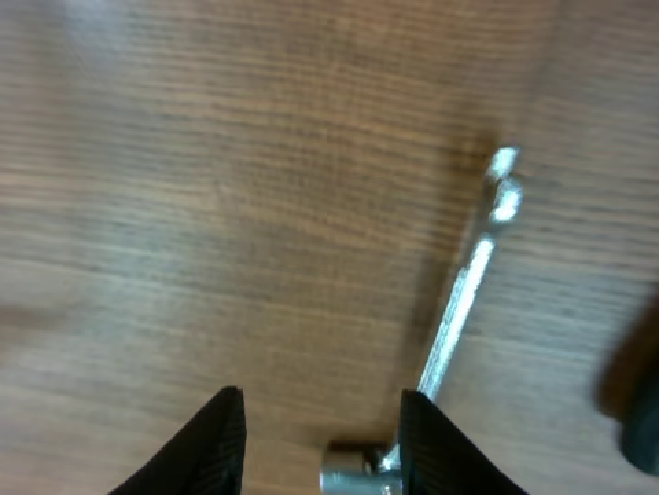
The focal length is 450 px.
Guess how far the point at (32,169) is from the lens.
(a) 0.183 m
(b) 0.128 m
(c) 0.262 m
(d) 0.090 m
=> (b) 0.128 m
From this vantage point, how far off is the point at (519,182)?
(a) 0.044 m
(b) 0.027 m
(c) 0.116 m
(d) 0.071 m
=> (c) 0.116 m
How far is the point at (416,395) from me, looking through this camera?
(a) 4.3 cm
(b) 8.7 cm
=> (b) 8.7 cm
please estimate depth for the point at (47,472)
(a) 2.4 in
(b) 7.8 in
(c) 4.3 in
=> (b) 7.8 in
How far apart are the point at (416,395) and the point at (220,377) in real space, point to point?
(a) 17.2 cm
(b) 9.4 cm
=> (b) 9.4 cm
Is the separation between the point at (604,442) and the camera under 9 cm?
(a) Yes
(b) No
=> (b) No
